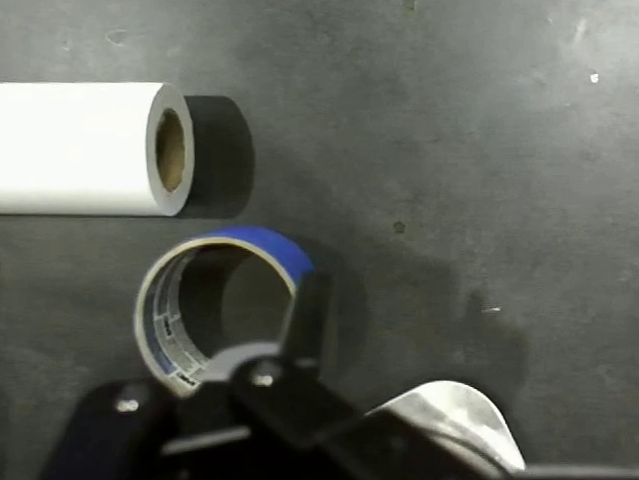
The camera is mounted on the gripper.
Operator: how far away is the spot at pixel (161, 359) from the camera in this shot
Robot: Roughly 0.395 meters.
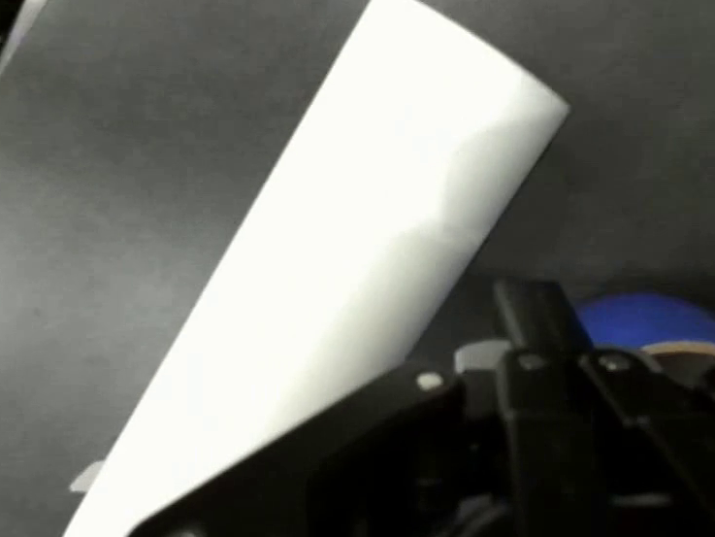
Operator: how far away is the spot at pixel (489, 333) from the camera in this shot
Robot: Roughly 0.258 meters.
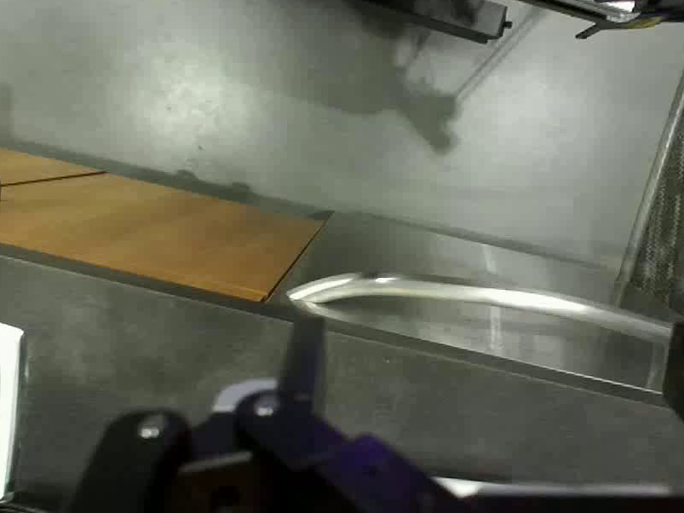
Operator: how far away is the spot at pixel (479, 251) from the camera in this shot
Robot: Roughly 1.282 meters.
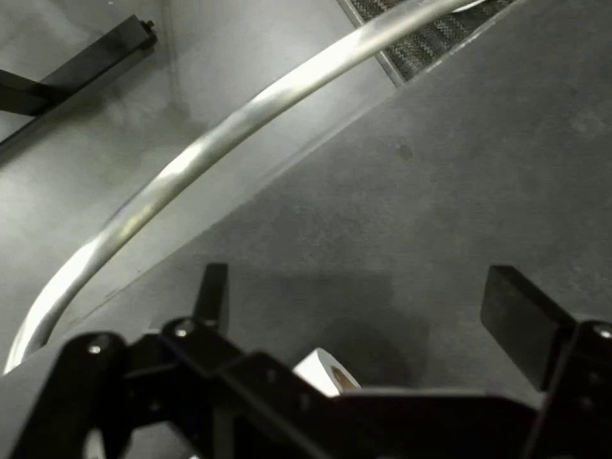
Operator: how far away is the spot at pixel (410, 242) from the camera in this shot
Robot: Roughly 0.293 meters.
